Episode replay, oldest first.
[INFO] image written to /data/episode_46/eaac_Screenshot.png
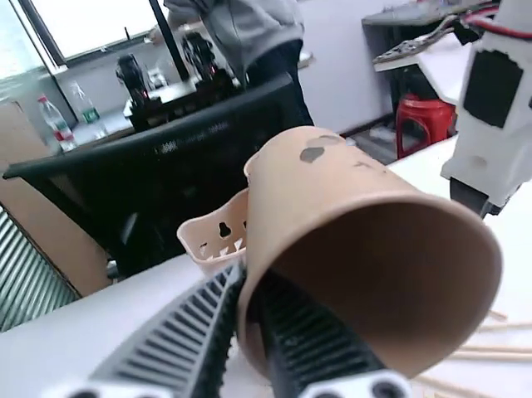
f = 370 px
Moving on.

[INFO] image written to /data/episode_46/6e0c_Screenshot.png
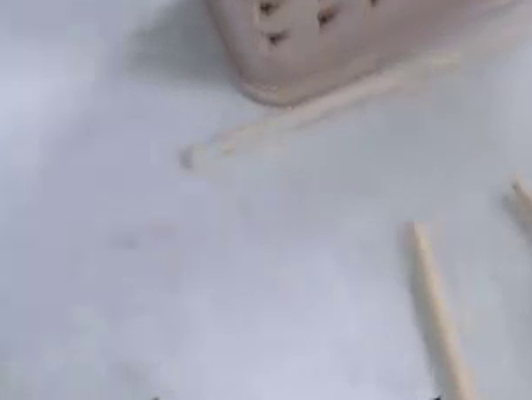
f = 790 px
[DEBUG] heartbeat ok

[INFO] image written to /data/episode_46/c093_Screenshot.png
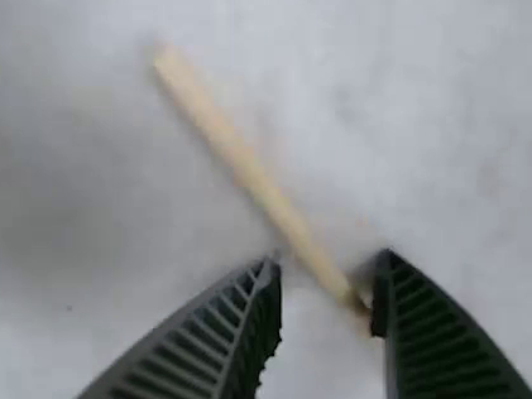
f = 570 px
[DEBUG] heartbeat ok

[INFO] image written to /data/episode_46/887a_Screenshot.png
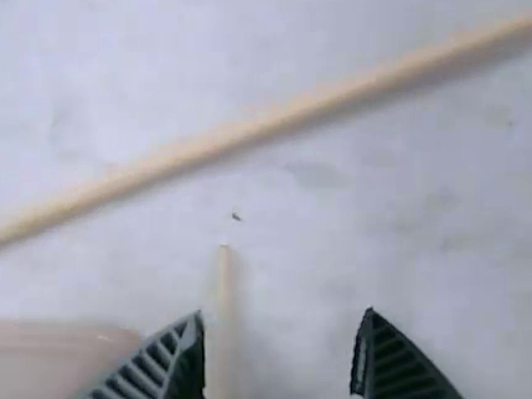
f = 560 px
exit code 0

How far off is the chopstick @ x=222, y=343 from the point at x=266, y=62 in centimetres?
6.8 centimetres
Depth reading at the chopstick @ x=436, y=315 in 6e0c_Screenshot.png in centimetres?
22.9 centimetres
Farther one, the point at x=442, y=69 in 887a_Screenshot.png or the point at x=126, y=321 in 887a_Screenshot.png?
The point at x=126, y=321 in 887a_Screenshot.png
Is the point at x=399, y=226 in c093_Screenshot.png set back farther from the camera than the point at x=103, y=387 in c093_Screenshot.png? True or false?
True
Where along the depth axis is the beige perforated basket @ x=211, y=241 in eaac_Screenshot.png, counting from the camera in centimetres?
33.4 centimetres
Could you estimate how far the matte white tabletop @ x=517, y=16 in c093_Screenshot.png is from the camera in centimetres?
10.7 centimetres
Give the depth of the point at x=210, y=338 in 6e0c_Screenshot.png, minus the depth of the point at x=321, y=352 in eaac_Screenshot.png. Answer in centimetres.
14.8 centimetres
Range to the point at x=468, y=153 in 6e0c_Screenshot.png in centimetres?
24.8 centimetres
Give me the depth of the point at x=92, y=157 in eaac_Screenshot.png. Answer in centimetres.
61.9 centimetres
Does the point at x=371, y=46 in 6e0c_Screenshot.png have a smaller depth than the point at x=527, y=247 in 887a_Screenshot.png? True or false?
False
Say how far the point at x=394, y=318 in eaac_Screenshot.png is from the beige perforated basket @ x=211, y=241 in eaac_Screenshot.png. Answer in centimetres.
21.0 centimetres
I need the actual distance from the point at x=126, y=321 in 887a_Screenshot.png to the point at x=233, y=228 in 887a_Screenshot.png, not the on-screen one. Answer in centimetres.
3.8 centimetres
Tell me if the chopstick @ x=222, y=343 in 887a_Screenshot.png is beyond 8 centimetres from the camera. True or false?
True
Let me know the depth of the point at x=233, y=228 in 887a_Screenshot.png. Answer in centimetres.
13.0 centimetres
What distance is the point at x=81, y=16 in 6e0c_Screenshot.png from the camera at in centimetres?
29.9 centimetres
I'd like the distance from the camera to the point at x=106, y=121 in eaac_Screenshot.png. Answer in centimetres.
177.2 centimetres
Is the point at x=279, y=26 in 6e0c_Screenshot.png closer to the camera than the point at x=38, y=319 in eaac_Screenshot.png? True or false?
True
